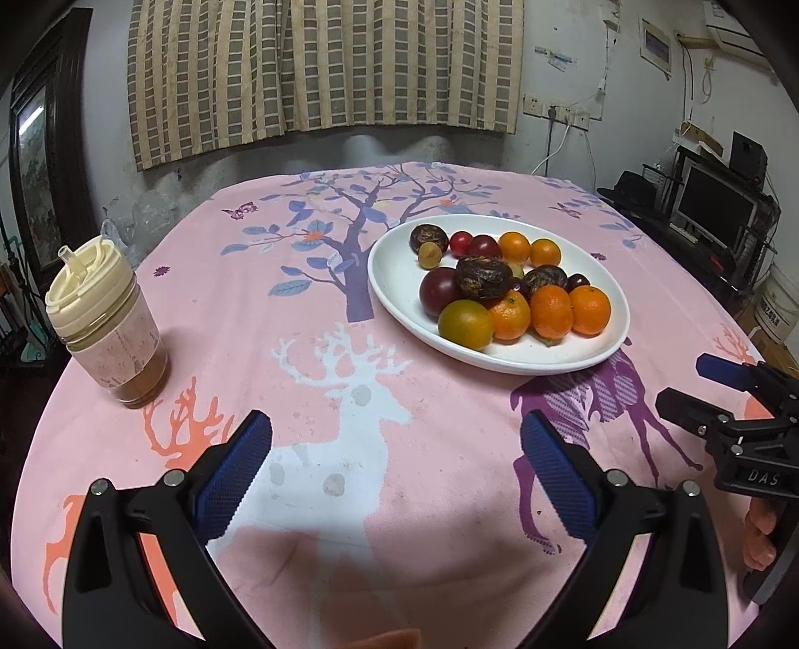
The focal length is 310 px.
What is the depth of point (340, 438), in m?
0.179
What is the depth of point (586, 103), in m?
0.841
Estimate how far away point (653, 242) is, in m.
0.406
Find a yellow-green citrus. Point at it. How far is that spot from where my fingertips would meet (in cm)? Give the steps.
Where the fingertips would meet: at (394, 409), depth ~ 13.1 cm
Yellow-green citrus: at (466, 323), depth ~ 19.9 cm
Ahead = object depth - fingertip depth = 19.9 - 13.1 = 6.8 cm
Right of the fingertips ~ 4.7 cm
Down from the fingertips ~ -3.8 cm
Straight-line distance = sqrt(ahead**2 + right**2 + down**2) = sqrt(6.8**2 + 4.7**2 + (-3.8)**2) = 9.1 cm
